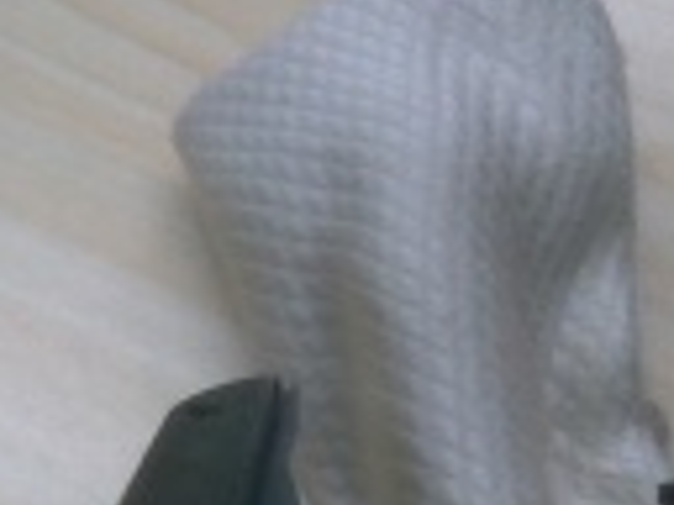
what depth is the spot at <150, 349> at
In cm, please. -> 14.6 cm
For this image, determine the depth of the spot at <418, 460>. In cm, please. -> 10.1 cm
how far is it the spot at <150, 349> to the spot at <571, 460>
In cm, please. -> 5.7 cm
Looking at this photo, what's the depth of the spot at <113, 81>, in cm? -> 17.1 cm
